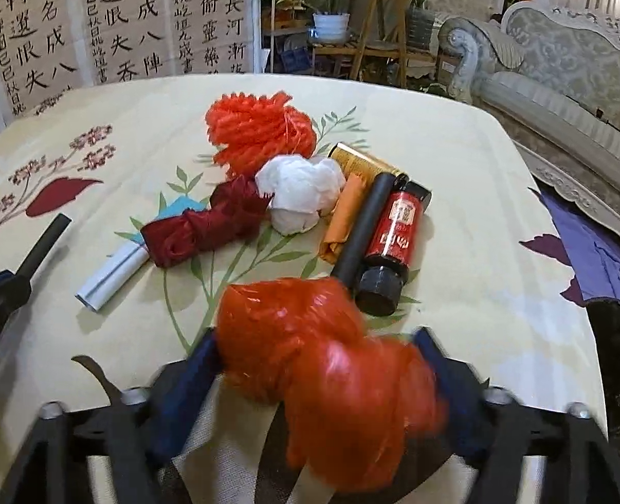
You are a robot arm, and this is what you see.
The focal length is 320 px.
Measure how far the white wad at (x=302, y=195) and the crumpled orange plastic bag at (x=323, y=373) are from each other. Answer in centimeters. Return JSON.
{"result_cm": 10}

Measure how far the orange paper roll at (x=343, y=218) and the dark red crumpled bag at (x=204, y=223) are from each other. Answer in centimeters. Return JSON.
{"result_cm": 7}

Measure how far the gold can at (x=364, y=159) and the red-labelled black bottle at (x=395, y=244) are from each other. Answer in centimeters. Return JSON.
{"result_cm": 7}

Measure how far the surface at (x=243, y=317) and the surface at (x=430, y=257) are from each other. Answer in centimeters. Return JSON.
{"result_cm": 11}

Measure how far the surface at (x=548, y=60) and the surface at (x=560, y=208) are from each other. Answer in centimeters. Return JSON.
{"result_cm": 101}

